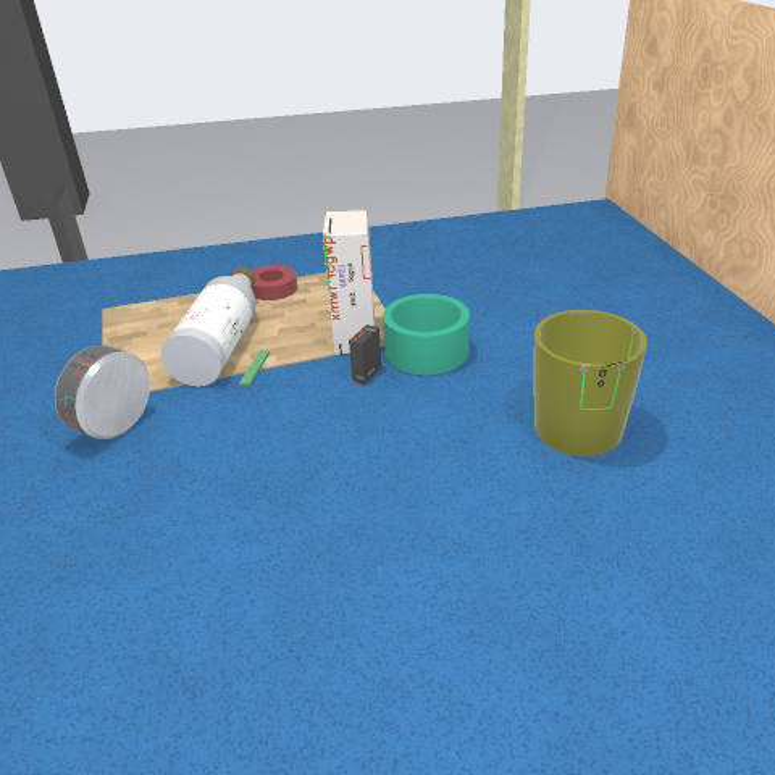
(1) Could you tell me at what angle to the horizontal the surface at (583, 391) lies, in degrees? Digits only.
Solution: 87
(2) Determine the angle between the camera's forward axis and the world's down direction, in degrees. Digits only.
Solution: 55
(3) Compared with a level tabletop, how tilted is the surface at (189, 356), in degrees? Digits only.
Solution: 90
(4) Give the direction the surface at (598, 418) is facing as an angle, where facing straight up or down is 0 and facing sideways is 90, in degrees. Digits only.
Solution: 85
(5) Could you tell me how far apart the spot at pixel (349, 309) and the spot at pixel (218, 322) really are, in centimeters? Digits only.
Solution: 13.7
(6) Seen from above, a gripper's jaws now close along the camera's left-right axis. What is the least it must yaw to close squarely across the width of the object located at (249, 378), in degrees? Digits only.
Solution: 13
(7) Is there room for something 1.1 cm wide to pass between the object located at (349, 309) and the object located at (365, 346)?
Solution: yes
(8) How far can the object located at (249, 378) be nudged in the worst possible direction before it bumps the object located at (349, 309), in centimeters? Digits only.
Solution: 7.3
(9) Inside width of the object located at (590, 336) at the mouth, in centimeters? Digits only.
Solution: 8.9
